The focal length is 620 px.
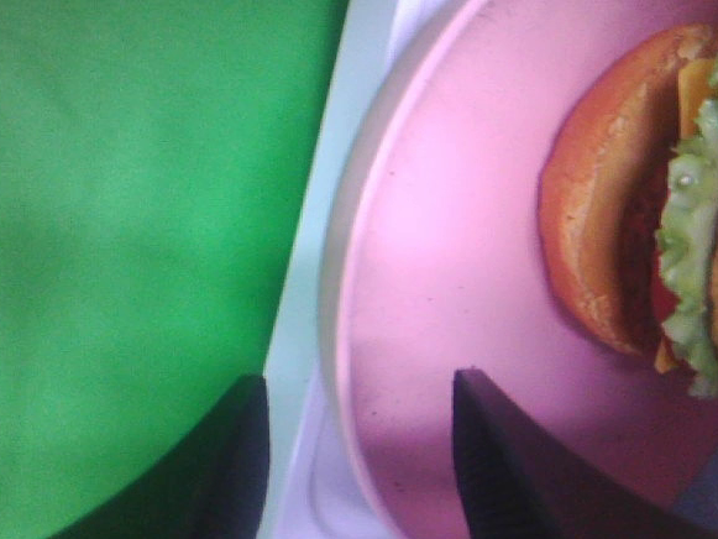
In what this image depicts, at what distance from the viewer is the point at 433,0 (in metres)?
0.149

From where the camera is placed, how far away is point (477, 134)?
0.568 ft

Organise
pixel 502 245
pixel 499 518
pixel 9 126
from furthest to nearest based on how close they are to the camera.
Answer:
pixel 502 245 > pixel 9 126 > pixel 499 518

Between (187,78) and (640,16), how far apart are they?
0.134 metres

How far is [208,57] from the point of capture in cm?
18.0

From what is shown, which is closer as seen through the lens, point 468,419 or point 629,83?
point 468,419

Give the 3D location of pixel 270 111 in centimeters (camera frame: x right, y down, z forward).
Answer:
(-2.8, -5.0, 19.4)

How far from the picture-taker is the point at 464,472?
0.374 feet

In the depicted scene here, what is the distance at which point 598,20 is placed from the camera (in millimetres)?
177

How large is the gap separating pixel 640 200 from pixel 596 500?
0.133m

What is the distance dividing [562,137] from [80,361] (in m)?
0.158

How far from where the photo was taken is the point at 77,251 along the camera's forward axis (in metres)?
0.170

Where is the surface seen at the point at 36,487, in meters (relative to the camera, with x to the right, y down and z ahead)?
(-0.094, 0.063, 0.183)

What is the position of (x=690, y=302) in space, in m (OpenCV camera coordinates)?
(0.087, 0.009, 0.164)

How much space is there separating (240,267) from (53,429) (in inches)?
2.79

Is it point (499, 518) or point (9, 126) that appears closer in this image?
point (499, 518)

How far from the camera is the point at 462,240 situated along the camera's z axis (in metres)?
0.182

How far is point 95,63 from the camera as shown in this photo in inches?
6.41

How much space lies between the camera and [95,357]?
18.2 cm

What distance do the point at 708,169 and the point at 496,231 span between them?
5.8cm

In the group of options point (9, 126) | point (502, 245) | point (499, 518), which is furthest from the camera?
point (502, 245)

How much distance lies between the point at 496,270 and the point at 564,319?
0.039 metres
